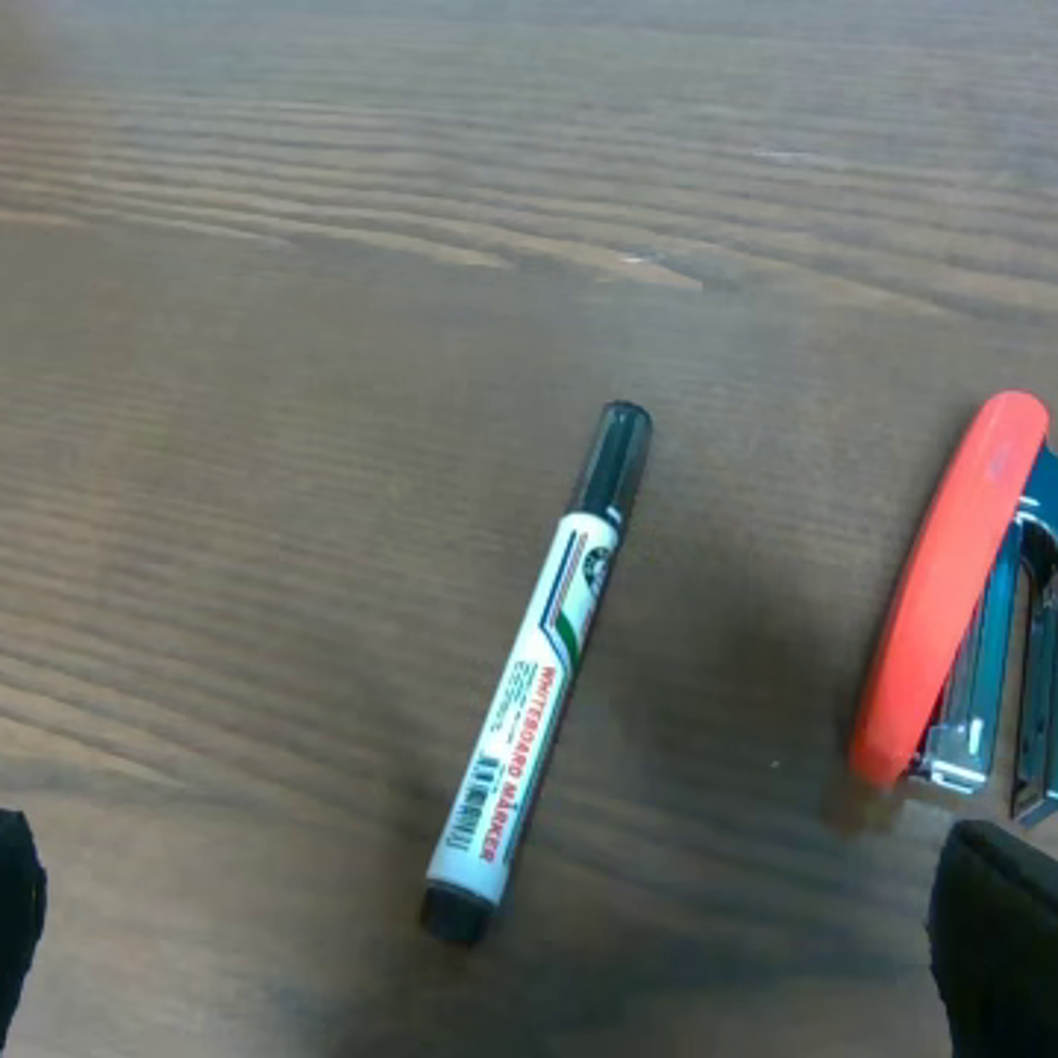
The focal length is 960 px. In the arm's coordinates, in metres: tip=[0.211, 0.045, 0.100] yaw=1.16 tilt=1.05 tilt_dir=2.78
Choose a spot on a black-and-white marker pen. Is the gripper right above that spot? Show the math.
Black-and-white marker pen: at (477, 847)
Going straight down, the gripper lands at: (520, 1016)
Error right in the image ≈ -0.007 m
Error up in the image ≈ 0.029 m
Image right, in the arm's axes = (cos(yaw), sin(yaw)) = (cos(1.16), sin(1.16)) = (0.399, 0.917)
Image up, in the arm's axes = (-sin(yaw), cos(yaw)) = (-0.917, 0.399)
Move = error right · image right + error up · image up = -0.007 · (0.399, 0.917) + 0.029 · (-0.917, 0.399) = (-0.029, 0.005) m
Target = tip + move = (0.211, 0.045) + (-0.029, 0.005) = (0.182, 0.050) m
Length of the move = √((-0.029)² + 0.005²) = 0.029 m
Lined up (within 0.02 m)? 0.029 ≥ 0.02, so no
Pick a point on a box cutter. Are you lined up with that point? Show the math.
Box cutter: at (1012, 515)
Going straight down, the gripper lands at: (520, 1016)
Error right in the image ≈ 0.114 m
Error up in the image ≈ 0.098 m
Image right, in the arm's axes = (cos(yaw), sin(yaw)) = (cos(1.16), sin(1.16)) = (0.399, 0.917)
Image up, in the arm's axes = (-sin(yaw), cos(yaw)) = (-0.917, 0.399)
Move = error right · image right + error up · image up = 0.114 · (0.399, 0.917) + 0.098 · (-0.917, 0.399) = (-0.044, 0.144) m
Target = tip + move = (0.211, 0.045) + (-0.044, 0.144) = (0.167, 0.189) m
Length of the move = √((-0.044)² + 0.144²) = 0.151 m
Lined up (within 0.02 m)? 0.151 ≥ 0.02, so no
